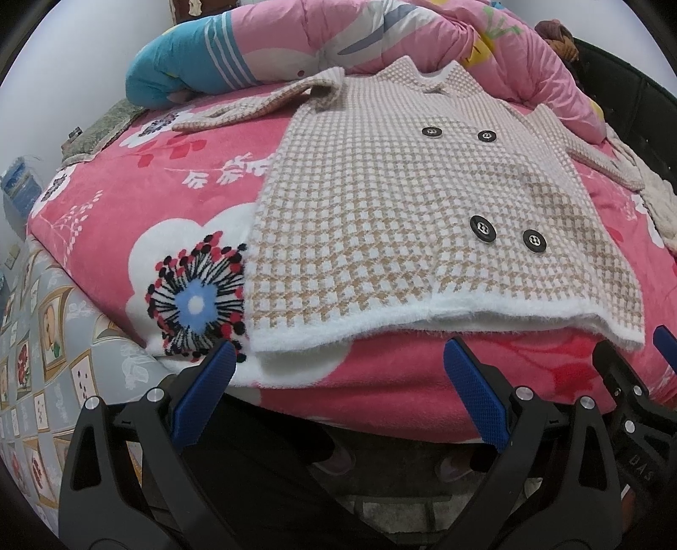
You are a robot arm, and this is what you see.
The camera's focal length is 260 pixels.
whats closer to the camera the checked coat at (405, 236) or the point at (444, 188) Answer: the checked coat at (405, 236)
What is the direct line distance between the point at (338, 140) and the checked coat at (405, 236) (m)? Answer: 0.170 meters
The point at (338, 140) farther than the point at (557, 347) by (m)? Answer: 0.136 meters
does the point at (354, 134) exceed 0.49 meters in distance from the camera
Write 1 for yes and 0 for no. Answer: 0
